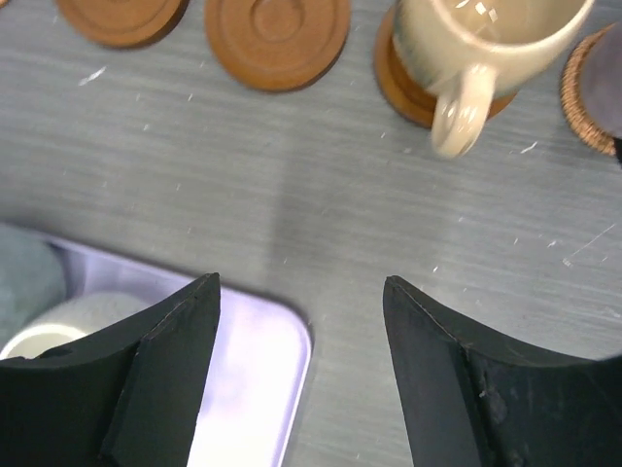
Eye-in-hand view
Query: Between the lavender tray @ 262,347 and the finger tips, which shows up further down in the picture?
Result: In the picture, the lavender tray @ 262,347 appears further down.
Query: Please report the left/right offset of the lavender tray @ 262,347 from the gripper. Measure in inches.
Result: Best guess: 1.2 inches left.
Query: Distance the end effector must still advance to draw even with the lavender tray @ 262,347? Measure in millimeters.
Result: Still 42 millimeters.
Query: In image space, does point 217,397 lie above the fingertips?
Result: Nope.
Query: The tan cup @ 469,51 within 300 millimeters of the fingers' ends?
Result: yep
